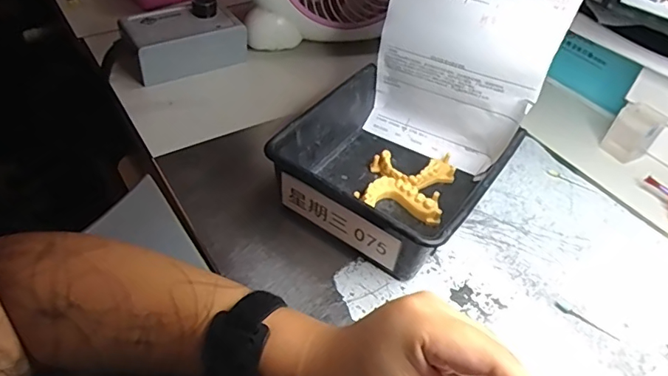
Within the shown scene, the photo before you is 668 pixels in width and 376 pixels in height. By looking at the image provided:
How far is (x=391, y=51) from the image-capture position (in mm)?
489

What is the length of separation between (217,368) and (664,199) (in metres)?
0.446

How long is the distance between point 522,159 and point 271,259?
0.288 metres

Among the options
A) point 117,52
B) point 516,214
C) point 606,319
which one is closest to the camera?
point 606,319

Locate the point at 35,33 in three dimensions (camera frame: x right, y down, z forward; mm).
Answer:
(-433, -224, 698)

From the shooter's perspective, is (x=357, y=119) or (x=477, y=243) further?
(x=357, y=119)

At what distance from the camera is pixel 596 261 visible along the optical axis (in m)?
0.448

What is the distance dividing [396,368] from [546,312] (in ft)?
0.667

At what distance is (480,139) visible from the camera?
0.499 m

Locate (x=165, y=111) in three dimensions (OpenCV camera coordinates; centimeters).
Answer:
(-19.0, -8.6, 55.3)

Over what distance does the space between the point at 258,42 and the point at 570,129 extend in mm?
375

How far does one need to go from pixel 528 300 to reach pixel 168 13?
1.622 ft

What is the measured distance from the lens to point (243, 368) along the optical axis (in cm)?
28.8

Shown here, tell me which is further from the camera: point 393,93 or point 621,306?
point 393,93

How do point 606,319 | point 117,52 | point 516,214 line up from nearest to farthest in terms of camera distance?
point 606,319
point 516,214
point 117,52

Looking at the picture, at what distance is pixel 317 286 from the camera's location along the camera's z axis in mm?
395

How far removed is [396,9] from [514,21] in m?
0.106

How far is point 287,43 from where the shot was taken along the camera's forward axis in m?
0.635

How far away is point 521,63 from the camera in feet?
1.411

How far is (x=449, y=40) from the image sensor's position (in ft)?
1.491

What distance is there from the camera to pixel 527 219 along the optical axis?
476 millimetres

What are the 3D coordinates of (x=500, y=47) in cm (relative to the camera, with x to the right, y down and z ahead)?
(13.8, -11.7, 43.4)

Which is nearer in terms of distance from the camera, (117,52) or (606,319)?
(606,319)
